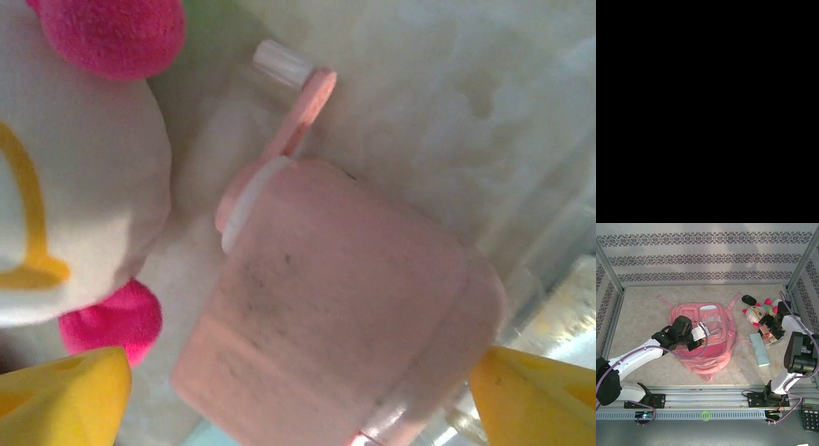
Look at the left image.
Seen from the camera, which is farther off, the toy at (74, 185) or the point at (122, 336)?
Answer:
the point at (122, 336)
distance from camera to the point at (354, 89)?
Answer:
~4.9 inches
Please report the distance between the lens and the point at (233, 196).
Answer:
~3.9 inches
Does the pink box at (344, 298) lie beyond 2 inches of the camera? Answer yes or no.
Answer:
yes
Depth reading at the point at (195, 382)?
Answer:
~4.0 inches
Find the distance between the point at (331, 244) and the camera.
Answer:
~3.1 inches
